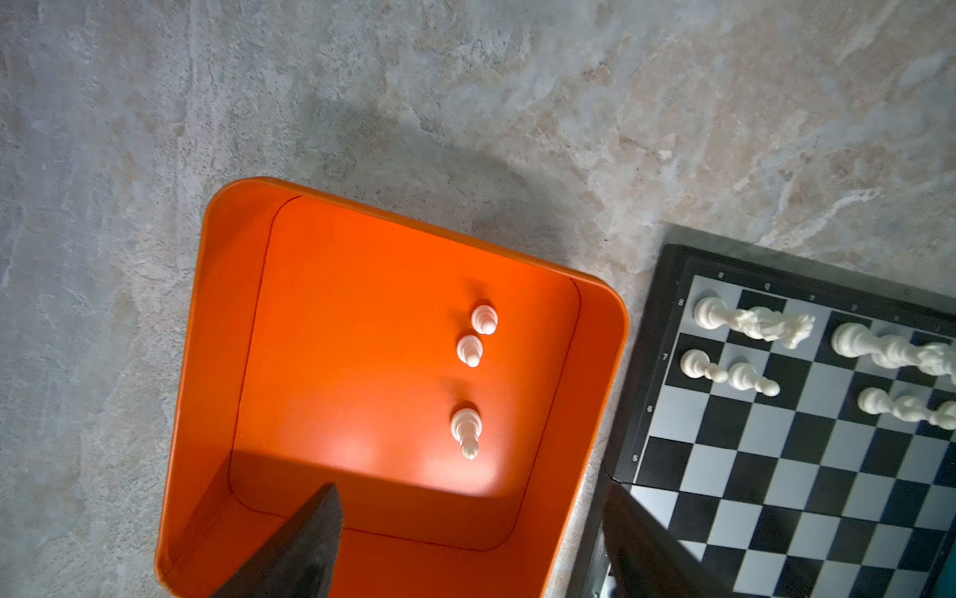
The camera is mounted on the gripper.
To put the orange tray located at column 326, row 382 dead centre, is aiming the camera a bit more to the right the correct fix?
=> no
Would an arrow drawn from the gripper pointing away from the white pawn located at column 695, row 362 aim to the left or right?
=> left
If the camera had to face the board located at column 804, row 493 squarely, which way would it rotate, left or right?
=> right
